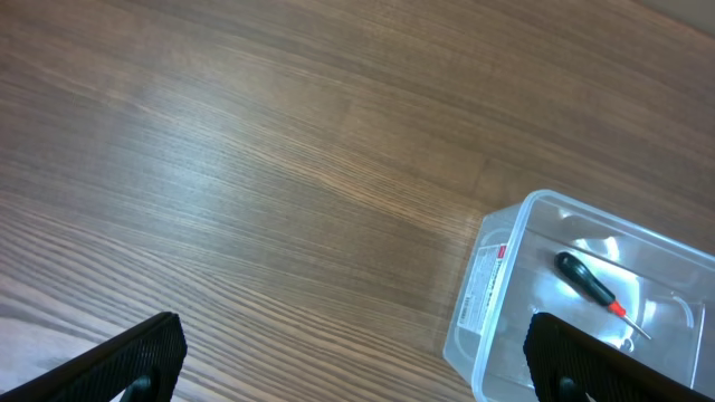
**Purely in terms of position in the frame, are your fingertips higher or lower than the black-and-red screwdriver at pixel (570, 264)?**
lower

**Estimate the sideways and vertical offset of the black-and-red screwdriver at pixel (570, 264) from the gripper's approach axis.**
right by 0.226 meters and down by 0.156 meters

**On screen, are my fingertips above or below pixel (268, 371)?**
above

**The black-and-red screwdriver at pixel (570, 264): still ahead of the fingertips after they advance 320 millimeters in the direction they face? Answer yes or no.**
no

